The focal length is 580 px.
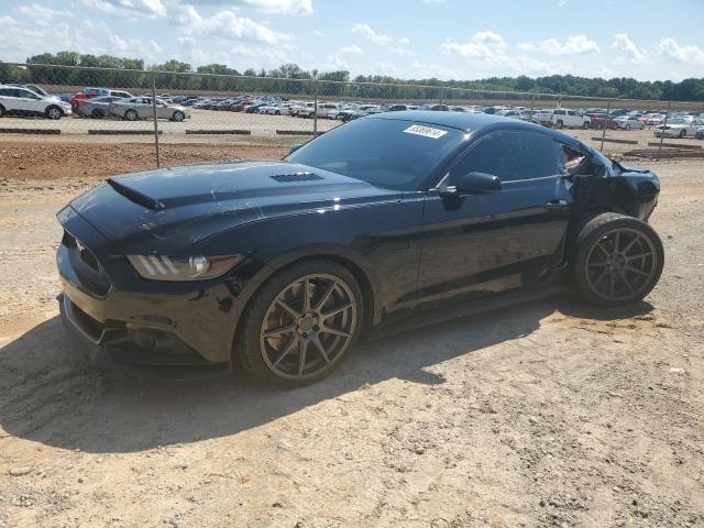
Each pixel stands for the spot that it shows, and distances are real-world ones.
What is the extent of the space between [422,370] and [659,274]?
2.61 meters

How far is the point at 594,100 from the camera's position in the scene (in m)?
18.4

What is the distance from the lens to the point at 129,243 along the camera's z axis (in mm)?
2957

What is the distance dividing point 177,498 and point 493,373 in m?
2.13

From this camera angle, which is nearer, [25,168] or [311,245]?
[311,245]

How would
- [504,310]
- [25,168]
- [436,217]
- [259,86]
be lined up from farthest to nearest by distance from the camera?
[259,86] > [25,168] > [504,310] > [436,217]

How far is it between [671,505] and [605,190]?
2.98 meters

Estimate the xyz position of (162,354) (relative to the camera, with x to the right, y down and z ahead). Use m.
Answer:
(-0.98, 0.47, 3.00)

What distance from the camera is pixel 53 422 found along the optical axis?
297 cm

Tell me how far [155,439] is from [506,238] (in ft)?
8.96

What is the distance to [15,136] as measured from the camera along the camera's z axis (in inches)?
677

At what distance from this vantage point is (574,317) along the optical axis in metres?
4.81

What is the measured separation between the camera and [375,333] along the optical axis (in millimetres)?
3734

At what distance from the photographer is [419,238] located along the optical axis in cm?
374

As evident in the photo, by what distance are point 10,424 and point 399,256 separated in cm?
233

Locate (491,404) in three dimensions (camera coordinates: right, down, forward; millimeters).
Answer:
(813, 819, 3379)

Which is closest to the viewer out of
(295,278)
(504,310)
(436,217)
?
(295,278)

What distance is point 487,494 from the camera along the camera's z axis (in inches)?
103

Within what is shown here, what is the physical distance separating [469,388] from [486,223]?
1.21 m

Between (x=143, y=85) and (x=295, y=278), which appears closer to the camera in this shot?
(x=295, y=278)

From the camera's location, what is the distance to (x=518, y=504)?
256cm

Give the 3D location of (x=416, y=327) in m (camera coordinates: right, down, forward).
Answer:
(0.44, 0.43, 3.93)

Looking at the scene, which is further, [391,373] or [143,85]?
[143,85]
